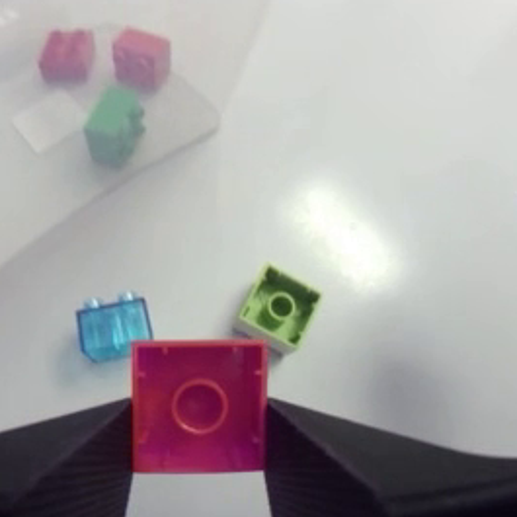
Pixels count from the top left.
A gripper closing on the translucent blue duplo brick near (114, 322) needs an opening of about 0.03m.
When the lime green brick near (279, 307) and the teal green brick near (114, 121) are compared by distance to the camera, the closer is the teal green brick.
